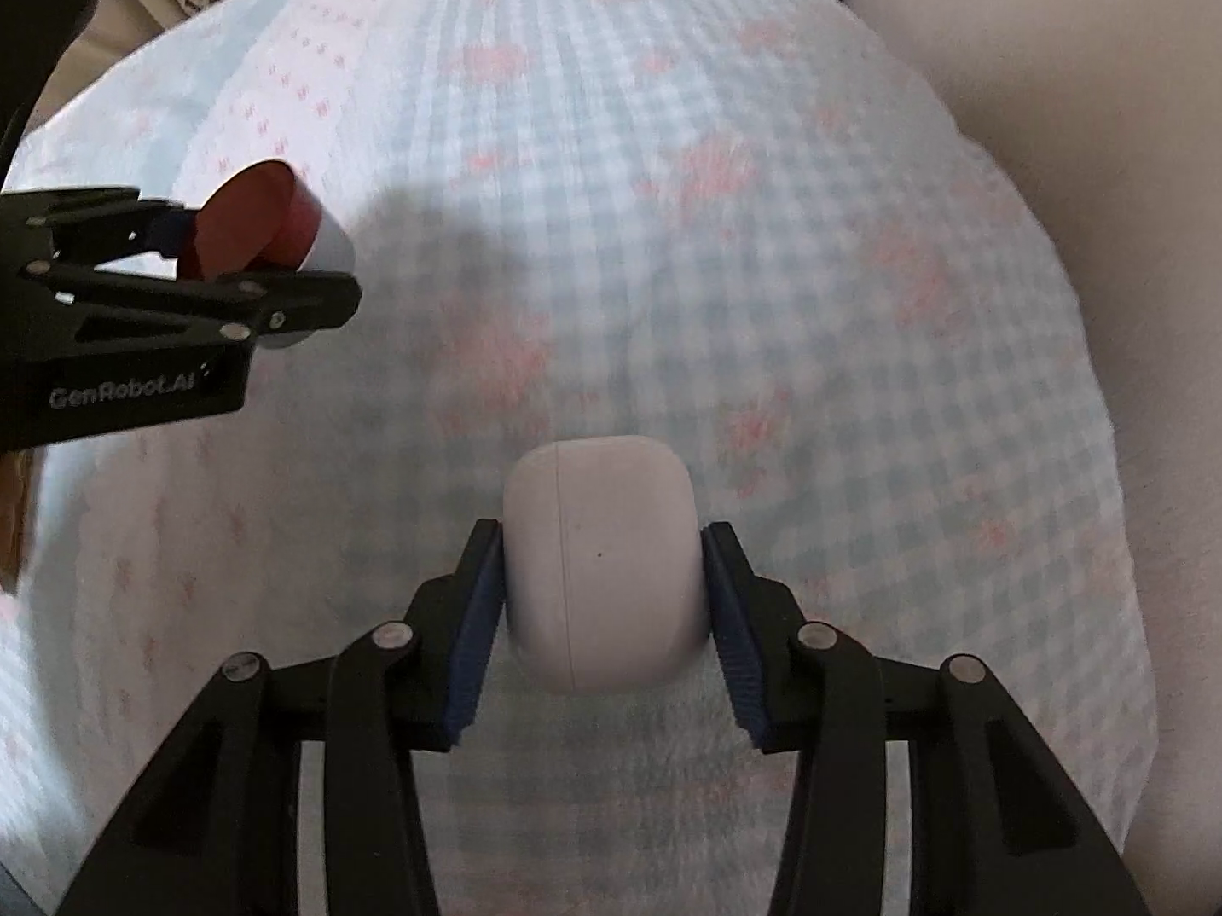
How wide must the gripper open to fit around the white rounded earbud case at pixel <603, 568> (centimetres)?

Roughly 4.1cm.

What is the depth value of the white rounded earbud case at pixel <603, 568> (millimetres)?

Estimated at 100mm.

